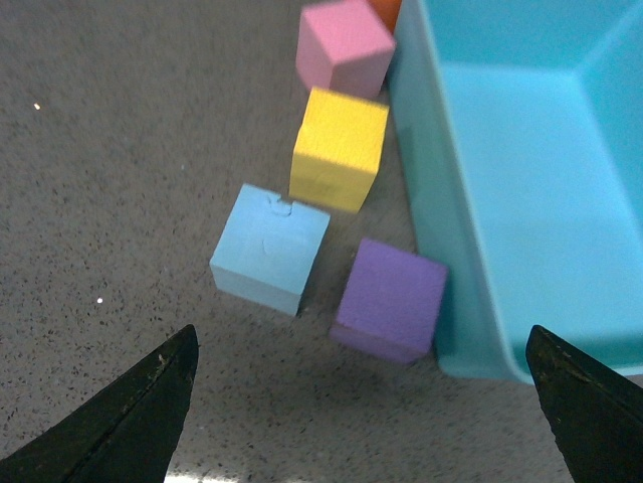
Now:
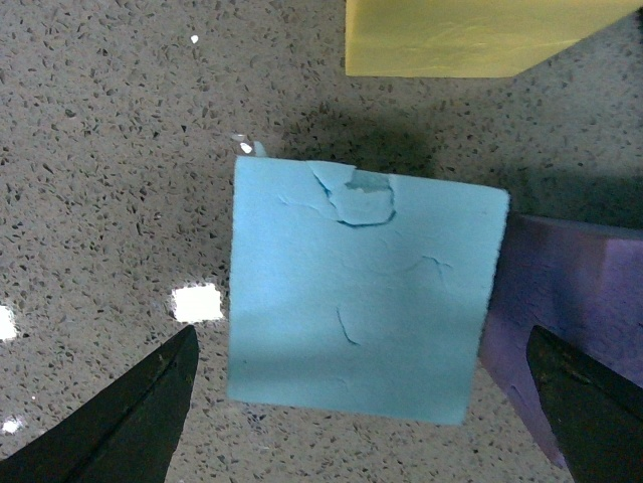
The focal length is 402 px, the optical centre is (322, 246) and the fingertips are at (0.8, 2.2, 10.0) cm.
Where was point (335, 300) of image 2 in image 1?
[263, 237]
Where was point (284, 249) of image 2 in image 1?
[249, 216]
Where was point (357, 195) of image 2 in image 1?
[280, 204]
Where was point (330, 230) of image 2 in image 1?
[267, 214]
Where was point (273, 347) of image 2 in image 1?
[235, 248]
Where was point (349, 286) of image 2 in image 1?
[269, 233]
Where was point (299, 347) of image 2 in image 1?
[245, 250]
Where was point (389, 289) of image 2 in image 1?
[283, 237]
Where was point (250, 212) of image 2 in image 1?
[242, 201]
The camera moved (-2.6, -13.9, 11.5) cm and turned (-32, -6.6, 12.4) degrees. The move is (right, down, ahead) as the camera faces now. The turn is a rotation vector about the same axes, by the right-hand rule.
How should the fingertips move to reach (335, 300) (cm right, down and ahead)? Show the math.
Same point in image 1: (263, 237)
Lens distortion: small
With the camera's turn undone = (263, 237) rotated by (32, 6.6, -12.4) degrees = (276, -3)
Shift in y = -3 - 300 = -303 px
Pixels from centre = -3 - 246 = -249 px
Depth = (focal length * move down - pixels from centre * move ahead) / shift = (402 * (-13.9) - (-249) * 11.5) / (-303) = (-5587.8 - (-2863.5)) / (-303) = -2724.3 / (-303) = 9.0 cm
Right of the camera = (x - centre x) * depth / focal length = (335 - 322) * 9.0 / 402 = 0.3 cm
Down from the camera = (y - centre y) * depth / focal length = (300 - 246) * 9.0 / 402 = 1.2 cm
From the fingertips = (right, down, depth) - fingertips = (0.3, 1.2, 9.0) - (0.8, 2.2, 10.0) = (-0.5, -1.0, -1.0) cm
Is that point where the fingertips would close? maybe
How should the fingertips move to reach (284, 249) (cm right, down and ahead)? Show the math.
Same point in image 1: (249, 216)
Lens distortion: small
With the camera's turn undone = (249, 216) rotated by (32, 6.6, -12.4) degrees = (253, -27)
Shift in y = -27 - 249 = -276 px
Pixels from centre = -27 - 246 = -273 px
Depth = (focal length * move down - pixels from centre * move ahead) / shift = (402 * (-13.9) - (-273) * 11.5) / (-276) = (-5587.8 - (-3139.5)) / (-276) = -2448.3 / (-276) = 8.9 cm
Right of the camera = (x - centre x) * depth / focal length = (284 - 322) * 8.9 / 402 = -0.8 cm
Down from the camera = (y - centre y) * depth / focal length = (249 - 246) * 8.9 / 402 = 0.1 cm
From the fingertips = (right, down, depth) - fingertips = (-0.8, 0.1, 8.9) - (0.8, 2.2, 10.0) = (-1.6, -2.1, -1.1) cm
Is that point where the fingertips would close? no
